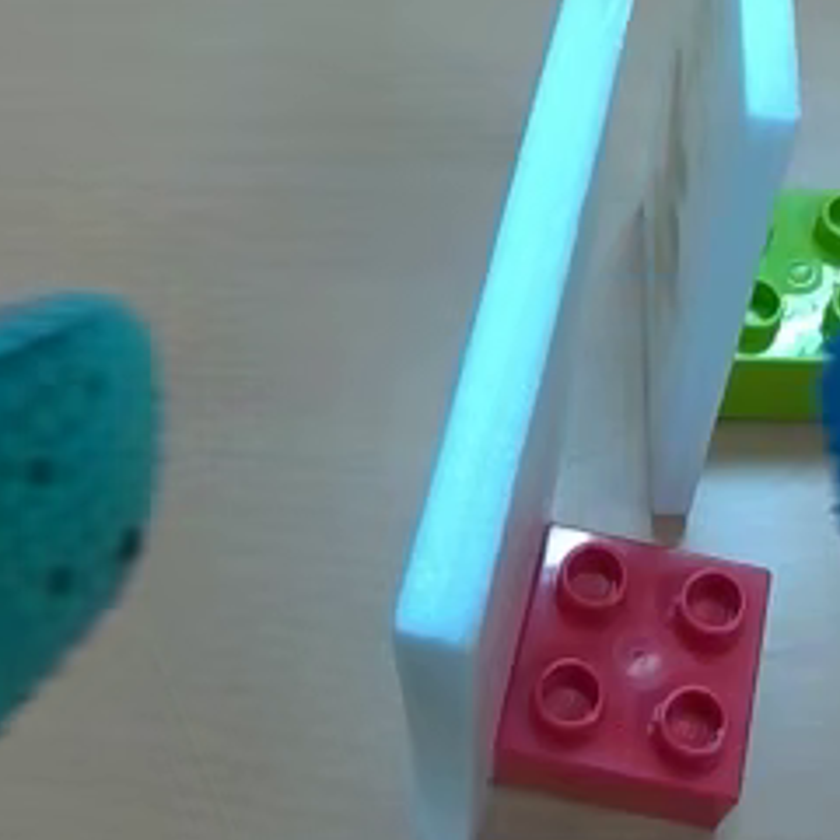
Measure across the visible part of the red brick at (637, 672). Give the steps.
True size ≈ 3.6 cm
Opposite edges: (608, 806), (666, 546)
Size in the image = √((666 − 608)² + (806 − 546)²) = 266 px
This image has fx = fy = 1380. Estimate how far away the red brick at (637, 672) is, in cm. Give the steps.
Depth = focal length × true size / size in the image = 1380 × 3.6 / 266 = 18.7 cm
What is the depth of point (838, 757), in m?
0.20
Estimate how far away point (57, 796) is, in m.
0.20
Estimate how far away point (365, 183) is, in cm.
25.0
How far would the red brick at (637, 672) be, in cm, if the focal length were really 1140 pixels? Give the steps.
Depth = focal length × true size / size in the image = 1140 × 3.6 / 266 = 15.4 cm
